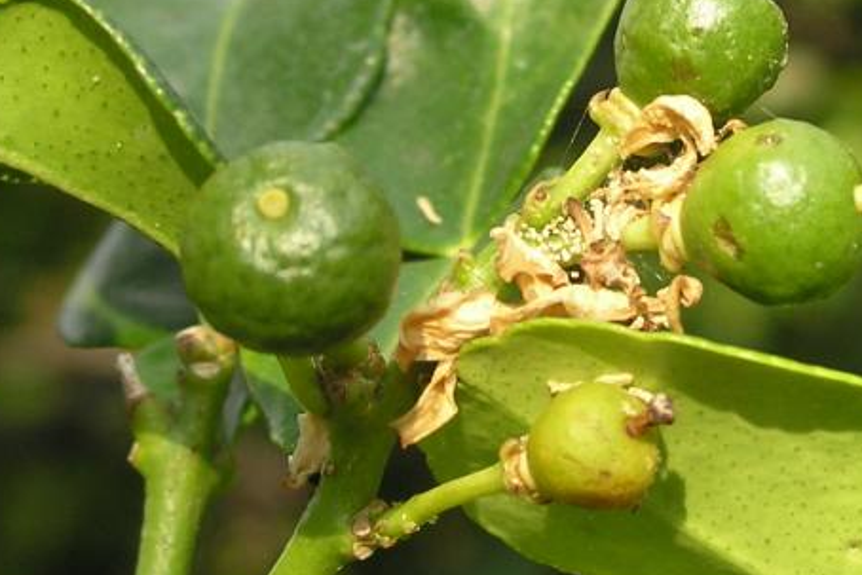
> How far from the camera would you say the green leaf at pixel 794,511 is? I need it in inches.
8.1 in or so.
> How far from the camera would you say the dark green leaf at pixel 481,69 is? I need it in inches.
9.8 in or so.
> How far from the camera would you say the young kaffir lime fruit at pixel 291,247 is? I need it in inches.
7.9 in or so.
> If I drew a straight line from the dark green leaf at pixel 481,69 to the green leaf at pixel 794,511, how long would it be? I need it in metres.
~0.052 m
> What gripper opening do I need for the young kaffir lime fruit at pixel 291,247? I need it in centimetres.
1.2 cm
